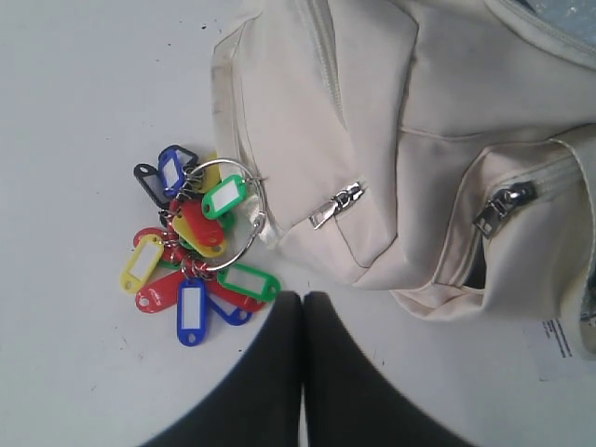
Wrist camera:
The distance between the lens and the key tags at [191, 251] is 33.8 cm.
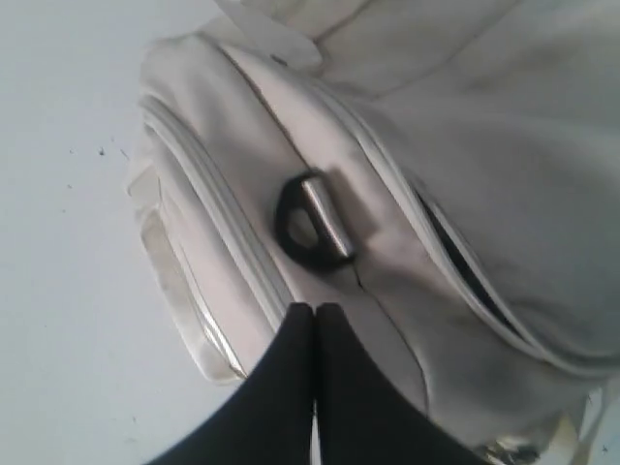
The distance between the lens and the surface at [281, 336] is 9.7 cm.
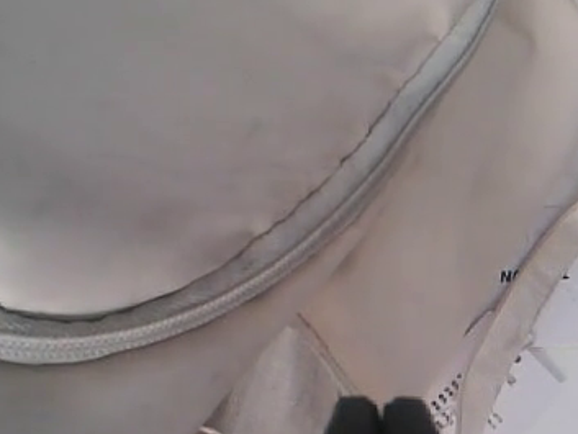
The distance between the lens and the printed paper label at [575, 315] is 35.8 cm.
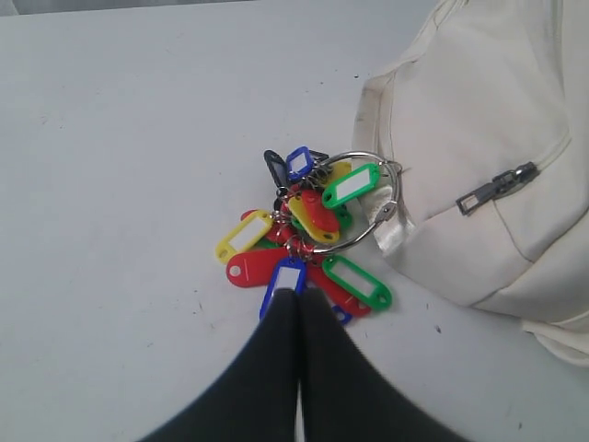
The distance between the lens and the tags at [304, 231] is 29.6 cm.
